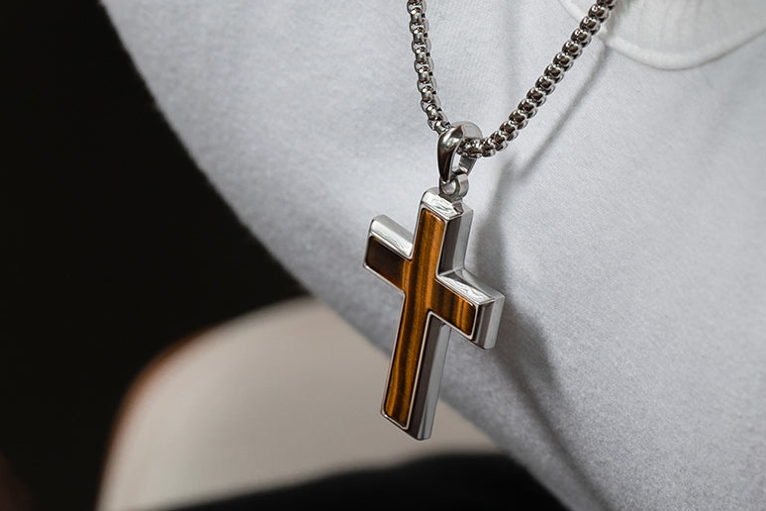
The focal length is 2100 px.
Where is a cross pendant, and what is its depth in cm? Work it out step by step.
Position in the image: (429, 304)
Edges: (421, 441), (434, 191)
Size in pixels = √((434 − 421)² + (441 − 191)²) = 250 px
Actual size ≈ 4.5 cm
Depth = focal length × actual size ÷ size in pixels = 2100 × 4.5 ÷ 250 = 37.8 cm
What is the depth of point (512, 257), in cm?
37.3
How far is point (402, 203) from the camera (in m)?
0.394
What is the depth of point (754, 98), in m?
0.342
